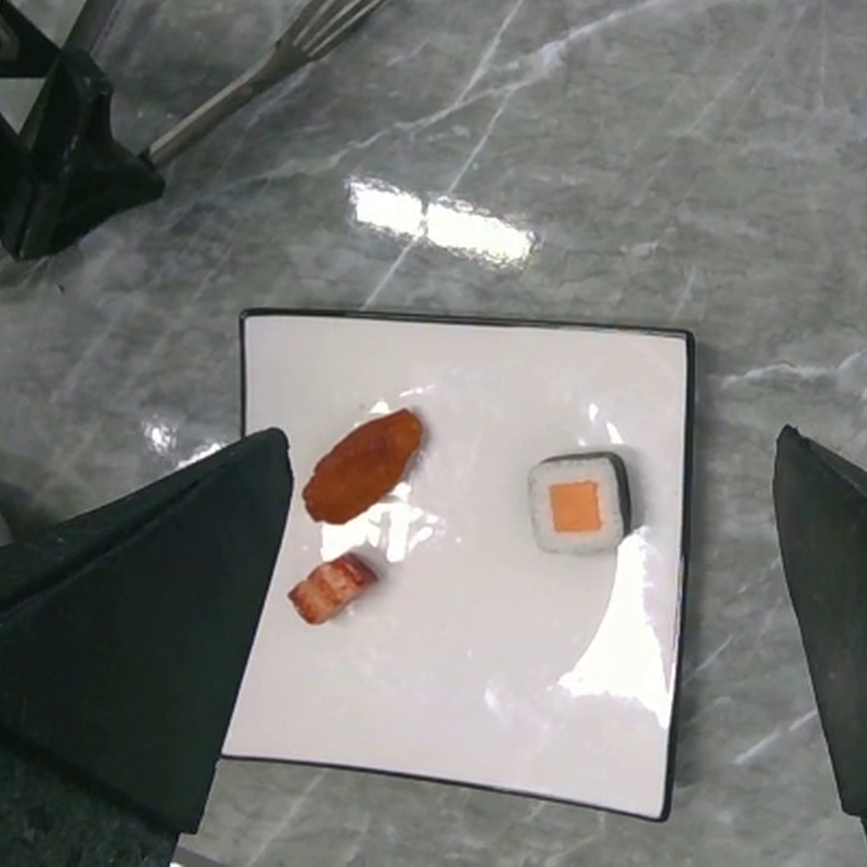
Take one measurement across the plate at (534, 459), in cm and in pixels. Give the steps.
True span ≈ 21.5 cm
Edges: (446, 783), (469, 318)
Span in pixels = sqrt((469 - 446)^2 + (783 - 318)^2) = 466 px
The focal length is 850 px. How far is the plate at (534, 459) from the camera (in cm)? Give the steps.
Depth = focal length * true span / span in pixels = 850 * 21.5 / 466 = 39.2 cm
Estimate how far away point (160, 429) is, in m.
0.43
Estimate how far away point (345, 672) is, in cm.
39.9
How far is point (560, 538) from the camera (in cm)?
36.9
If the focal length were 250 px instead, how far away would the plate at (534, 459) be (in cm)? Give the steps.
Depth = focal length * true span / span in pixels = 250 * 21.5 / 466 = 11.5 cm
